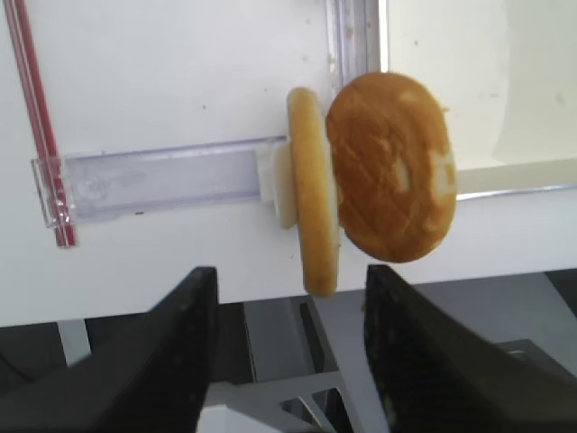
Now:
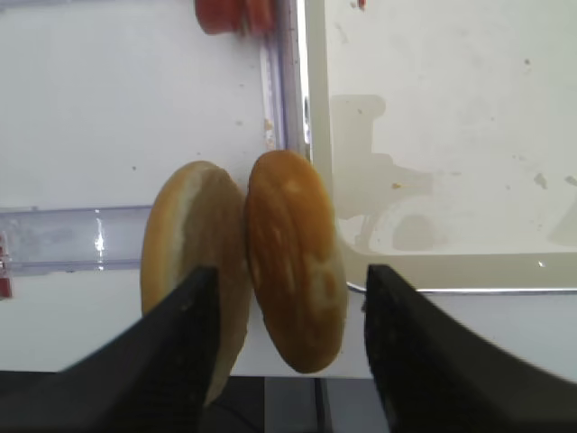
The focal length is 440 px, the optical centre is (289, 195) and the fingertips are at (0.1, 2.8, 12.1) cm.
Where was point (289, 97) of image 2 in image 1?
[356, 30]
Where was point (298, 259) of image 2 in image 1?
[417, 157]
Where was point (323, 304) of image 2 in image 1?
[445, 191]
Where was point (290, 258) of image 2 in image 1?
[405, 160]
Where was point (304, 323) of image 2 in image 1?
[419, 212]
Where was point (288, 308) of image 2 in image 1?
[393, 208]
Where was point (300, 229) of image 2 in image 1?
[422, 130]
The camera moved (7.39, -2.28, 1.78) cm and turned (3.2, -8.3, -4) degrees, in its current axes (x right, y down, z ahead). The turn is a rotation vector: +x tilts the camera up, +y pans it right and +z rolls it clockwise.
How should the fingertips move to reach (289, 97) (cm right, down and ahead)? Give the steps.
Match in image 1: (356, 30)
Lens distortion: small
Without the rotation = (356, 30) rotated by (-3.2, 8.3, 4) degrees = (432, 60)
Shift in x = 432 - 289 = 143 px
Pixels from centre = 432 - 289 = 143 px
Depth = (focal length * move right - pixels from centre * move ahead) / shift = (440 * 7.39 - 143 * 1.78) / 143 = (3251.6 - 254.54) / 143 = 2997.06 / 143 = 21.0 cm
Right of the camera = (x - centre x) * depth / focal length = (289 - 289) * 21.0 / 440 = 0.0 cm
Down from the camera = (y - centre y) * depth / focal length = (97 - 195) * 21.0 / 440 = -4.7 cm
Offset = (right, down, depth) - fingertips = (0.0, -4.7, 21.0) - (0.1, 2.8, 12.1) = (-0.1, -7.5, 8.9) cm
Would closing now pinch that exact spot? no
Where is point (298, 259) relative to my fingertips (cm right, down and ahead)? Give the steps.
Match in image 1: (417, 157)
Lens distortion: small
Without the rotation = (417, 157) rotated by (-3.2, 8.3, 4) degrees = (491, 192)
Shift in x = 491 - 298 = 193 px
Pixels from centre = 491 - 289 = 202 px
Depth = (focal length * move right - pixels from centre * move ahead) / shift = (440 * 7.39 - 202 * 1.78) / 193 = (3251.6 - 359.56) / 193 = 2892.04 / 193 = 15.0 cm
Right of the camera = (x - centre x) * depth / focal length = (298 - 289) * 15.0 / 440 = 0.3 cm
Down from the camera = (y - centre y) * depth / focal length = (259 - 195) * 15.0 / 440 = 2.2 cm
Offset = (right, down, depth) - fingertips = (0.3, 2.2, 15.0) - (0.1, 2.8, 12.1) = (0.2, -0.6, 2.9) cm
Would closing now pinch that exact spot? no
